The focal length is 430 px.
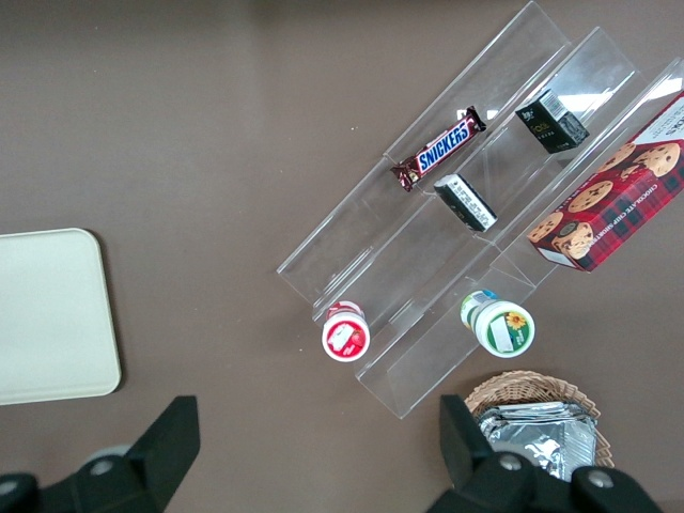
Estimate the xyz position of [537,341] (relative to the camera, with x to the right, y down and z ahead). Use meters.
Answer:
(0.284, 0.133, 0.641)

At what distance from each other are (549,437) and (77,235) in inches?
28.63

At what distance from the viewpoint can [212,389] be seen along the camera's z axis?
64.2cm

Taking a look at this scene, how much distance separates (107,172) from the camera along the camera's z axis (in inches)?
23.80

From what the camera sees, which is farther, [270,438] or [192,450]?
[270,438]

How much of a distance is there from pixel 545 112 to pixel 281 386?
1.659 ft

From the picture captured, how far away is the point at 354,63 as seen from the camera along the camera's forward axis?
0.592 m

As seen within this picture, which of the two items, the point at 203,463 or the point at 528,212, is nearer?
the point at 528,212

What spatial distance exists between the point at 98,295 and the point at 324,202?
13.98 inches

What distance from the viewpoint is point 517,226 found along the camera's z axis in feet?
1.641

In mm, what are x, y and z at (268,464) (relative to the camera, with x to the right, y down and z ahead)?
(-123, 326, 658)

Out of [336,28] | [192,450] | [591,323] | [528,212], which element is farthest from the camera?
[591,323]

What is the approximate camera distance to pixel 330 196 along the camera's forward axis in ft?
2.011

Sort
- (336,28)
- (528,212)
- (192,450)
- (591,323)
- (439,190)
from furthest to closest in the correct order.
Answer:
(591,323), (336,28), (528,212), (439,190), (192,450)

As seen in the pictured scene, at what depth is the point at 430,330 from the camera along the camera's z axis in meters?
0.591

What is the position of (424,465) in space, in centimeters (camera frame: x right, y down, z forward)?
(11.9, 33.2, 66.7)

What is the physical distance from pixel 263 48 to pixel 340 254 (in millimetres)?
305

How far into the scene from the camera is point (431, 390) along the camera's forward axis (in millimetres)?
622

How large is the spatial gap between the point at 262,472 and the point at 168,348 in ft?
0.790

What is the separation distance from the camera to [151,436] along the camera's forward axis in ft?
0.370

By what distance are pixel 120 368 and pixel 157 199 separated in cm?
25.9

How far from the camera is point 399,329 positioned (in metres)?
0.591
